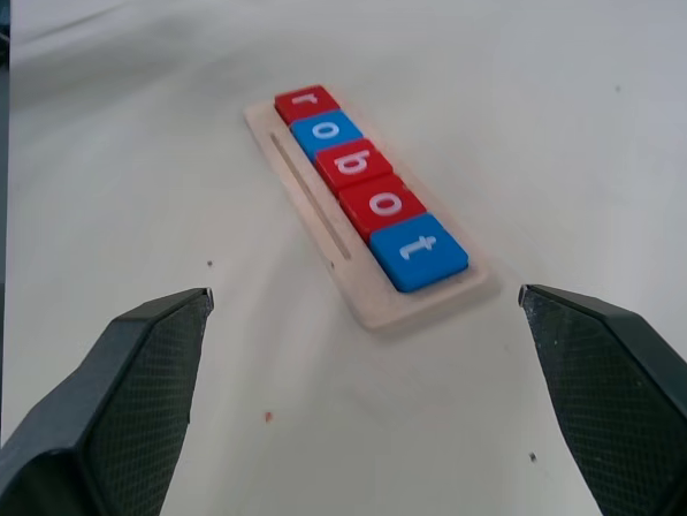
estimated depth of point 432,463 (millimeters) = 130
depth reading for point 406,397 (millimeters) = 145
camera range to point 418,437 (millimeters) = 136
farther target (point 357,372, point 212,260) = point 212,260
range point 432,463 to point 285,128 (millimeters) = 188
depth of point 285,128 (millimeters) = 252
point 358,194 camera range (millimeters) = 204
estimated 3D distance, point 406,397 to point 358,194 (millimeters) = 96
